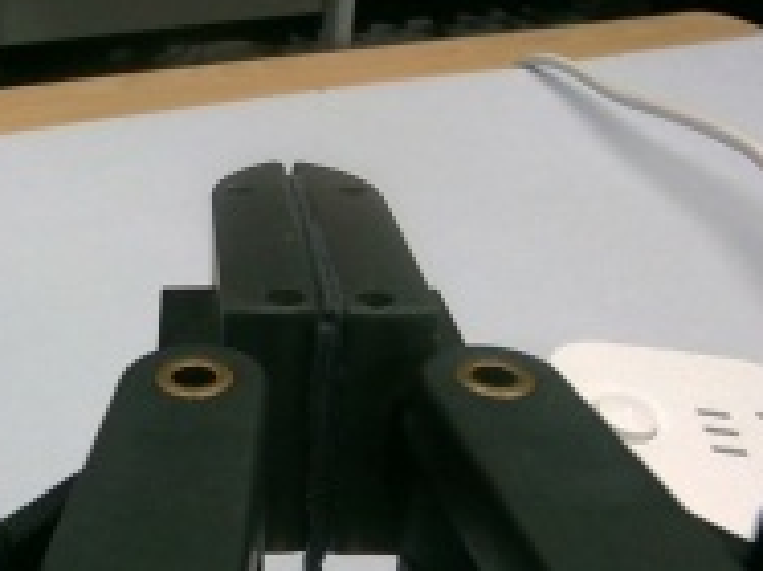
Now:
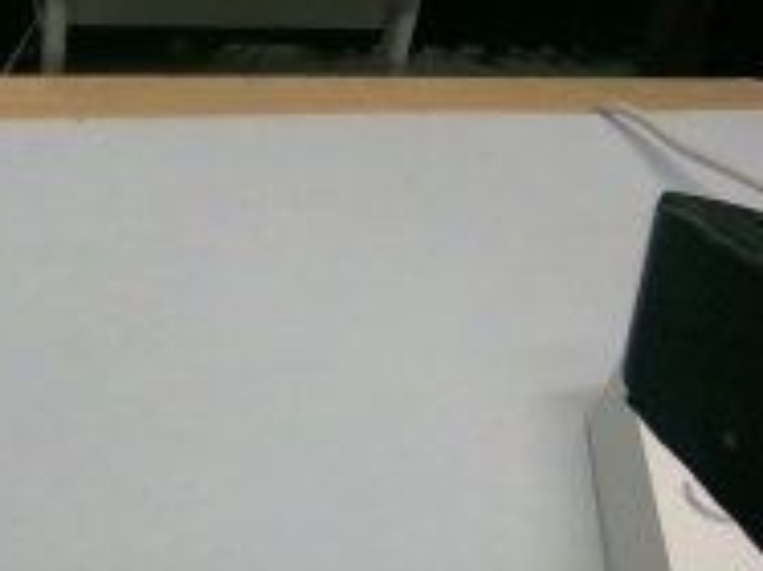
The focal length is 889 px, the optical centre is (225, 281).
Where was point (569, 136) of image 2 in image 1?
[488, 96]
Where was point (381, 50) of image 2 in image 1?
[325, 34]
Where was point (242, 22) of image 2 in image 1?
[177, 21]
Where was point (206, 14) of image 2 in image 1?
[138, 17]
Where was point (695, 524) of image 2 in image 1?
out of view
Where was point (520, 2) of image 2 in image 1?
out of view
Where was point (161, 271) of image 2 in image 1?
out of view
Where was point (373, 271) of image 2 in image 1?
hidden
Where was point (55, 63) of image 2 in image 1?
out of view
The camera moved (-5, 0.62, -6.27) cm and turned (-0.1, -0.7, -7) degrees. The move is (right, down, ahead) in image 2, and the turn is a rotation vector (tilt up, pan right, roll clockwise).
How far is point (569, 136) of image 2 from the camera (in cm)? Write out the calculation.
Same point in image 1: (488, 96)
Lens distortion: small
Corrected for the turn = (488, 96) rotated by (0.1, 0.7, 7) degrees = (521, 128)
Parallax in x = 521 − 569 = -48 px
Pixels from centre = 521 − 225 = 296 px
Depth = (focal length × move right − pixels from centre × move ahead) / parallax = (889 × (-5) − 296 × (-6.27)) / (-48) = (-4445 − (-1855.92)) / (-48) = -2589.08 / (-48) = 53.9 cm
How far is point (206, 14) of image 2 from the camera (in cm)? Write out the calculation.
Same point in image 1: (138, 17)
Lens distortion: small
Corrected for the turn = (138, 17) rotated by (0.1, 0.7, 7) degrees = (182, 8)
Parallax in x = 182 − 206 = -24 px
Pixels from centre = 182 − 225 = -43 px
Depth = (focal length × move right − pixels from centre × move ahead) / parallax = (889 × (-5) − (-43) × (-6.27)) / (-24) = (-4445 − 269.61) / (-24) = -4714.61 / (-24) = 196.4 cm
